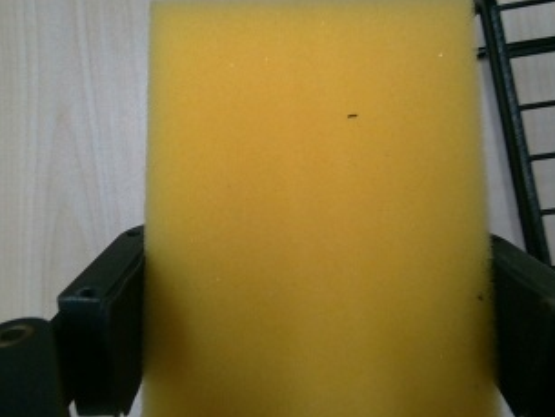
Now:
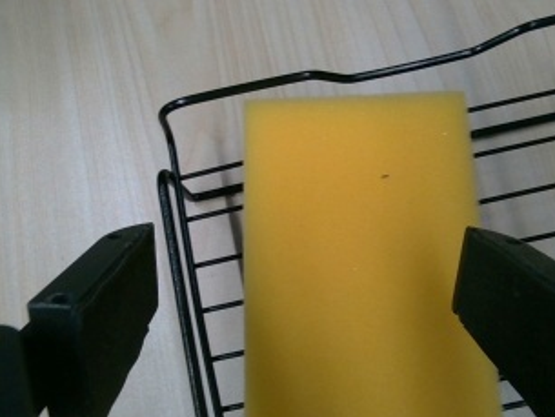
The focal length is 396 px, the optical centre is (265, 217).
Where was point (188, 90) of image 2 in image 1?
out of view
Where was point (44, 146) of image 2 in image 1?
out of view
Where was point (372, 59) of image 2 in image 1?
out of view
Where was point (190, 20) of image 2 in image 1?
out of view
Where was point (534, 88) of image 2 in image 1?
out of view
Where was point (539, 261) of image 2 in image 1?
on the gripper
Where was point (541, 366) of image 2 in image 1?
on the gripper
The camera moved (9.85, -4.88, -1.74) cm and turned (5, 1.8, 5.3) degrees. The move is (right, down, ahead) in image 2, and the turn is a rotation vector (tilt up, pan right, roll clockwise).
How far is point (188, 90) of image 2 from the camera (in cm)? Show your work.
In image 1: out of view, so can't triangulate
Depth by eye ~ 20.1 cm
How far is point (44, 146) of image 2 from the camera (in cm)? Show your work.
In image 1: out of view, so can't triangulate
Depth by eye ~ 20.1 cm
